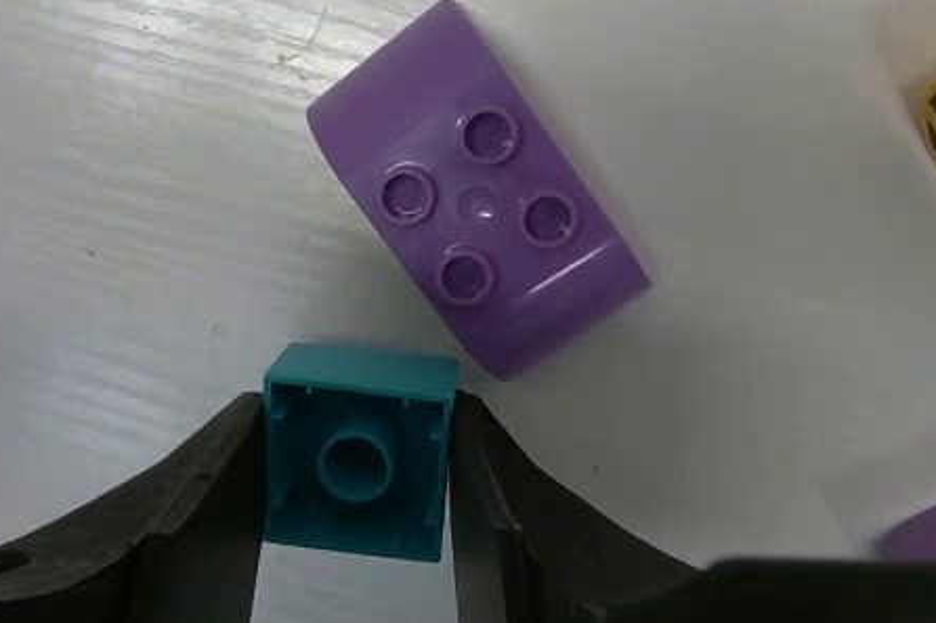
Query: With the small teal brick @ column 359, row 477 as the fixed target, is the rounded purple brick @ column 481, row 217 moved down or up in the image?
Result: down
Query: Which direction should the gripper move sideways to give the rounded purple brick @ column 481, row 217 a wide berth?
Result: left
